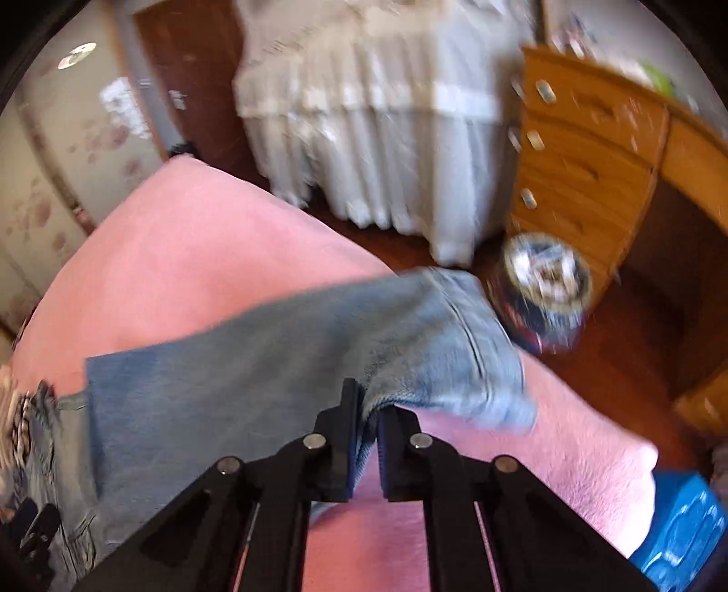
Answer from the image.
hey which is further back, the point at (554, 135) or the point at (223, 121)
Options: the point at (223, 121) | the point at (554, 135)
the point at (223, 121)

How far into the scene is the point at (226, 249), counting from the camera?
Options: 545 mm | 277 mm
277 mm

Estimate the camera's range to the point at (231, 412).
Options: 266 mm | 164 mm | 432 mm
164 mm

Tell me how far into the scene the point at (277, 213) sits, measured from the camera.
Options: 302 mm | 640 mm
302 mm

